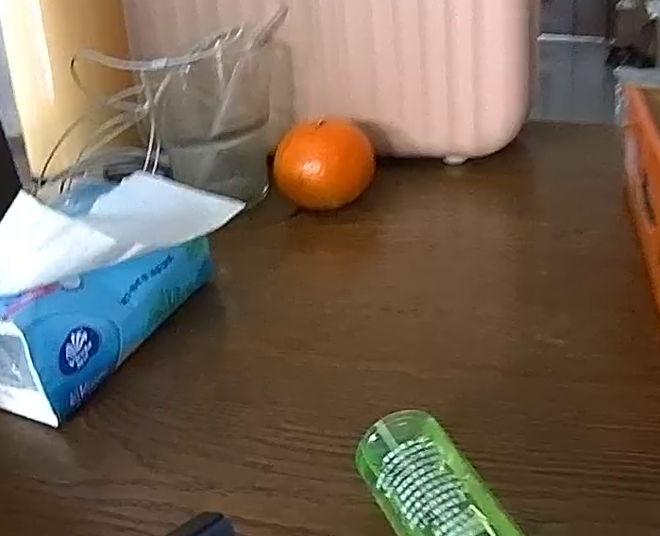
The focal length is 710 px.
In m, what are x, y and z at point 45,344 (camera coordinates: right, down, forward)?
(-0.123, 0.030, 0.286)

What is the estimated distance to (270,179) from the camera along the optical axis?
0.509 m

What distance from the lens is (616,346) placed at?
0.299 meters

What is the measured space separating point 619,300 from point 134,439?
240mm

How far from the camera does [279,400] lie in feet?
0.982

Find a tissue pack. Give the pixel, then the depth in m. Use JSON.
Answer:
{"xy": [70, 321], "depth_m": 0.299}

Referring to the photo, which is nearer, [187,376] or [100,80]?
[187,376]

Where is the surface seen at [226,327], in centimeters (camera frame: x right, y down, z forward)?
(-5.3, 2.9, 35.4)

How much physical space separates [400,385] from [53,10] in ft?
1.462

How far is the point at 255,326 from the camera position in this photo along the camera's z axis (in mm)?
353

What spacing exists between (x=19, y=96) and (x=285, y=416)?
457 mm

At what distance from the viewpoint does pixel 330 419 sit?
28.3 cm

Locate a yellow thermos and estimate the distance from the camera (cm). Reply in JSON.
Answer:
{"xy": [56, 0], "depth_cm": 53.1}

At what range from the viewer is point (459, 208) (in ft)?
1.443

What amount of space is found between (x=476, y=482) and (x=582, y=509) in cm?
4.8

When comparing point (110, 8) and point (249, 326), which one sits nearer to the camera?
point (249, 326)

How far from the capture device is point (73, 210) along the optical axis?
375 millimetres

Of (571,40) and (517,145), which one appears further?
(571,40)

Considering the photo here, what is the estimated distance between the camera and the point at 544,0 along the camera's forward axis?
436.0 centimetres

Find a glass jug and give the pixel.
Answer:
[211, 113]

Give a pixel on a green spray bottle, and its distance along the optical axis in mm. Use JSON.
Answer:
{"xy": [457, 533], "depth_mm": 187}
